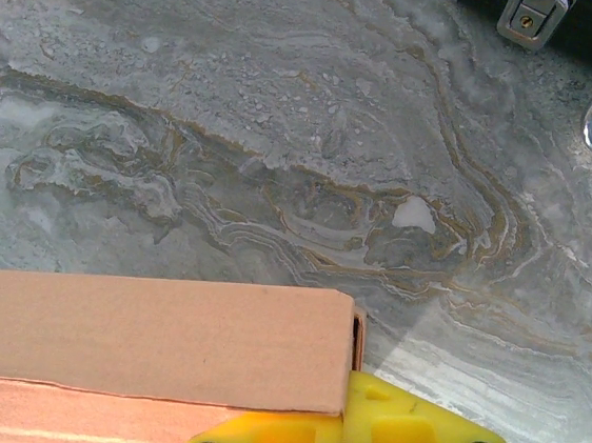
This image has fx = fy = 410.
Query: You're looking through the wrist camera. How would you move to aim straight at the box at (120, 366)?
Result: 4.4 cm left and 1.6 cm up.
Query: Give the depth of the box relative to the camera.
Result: 8.0 cm.
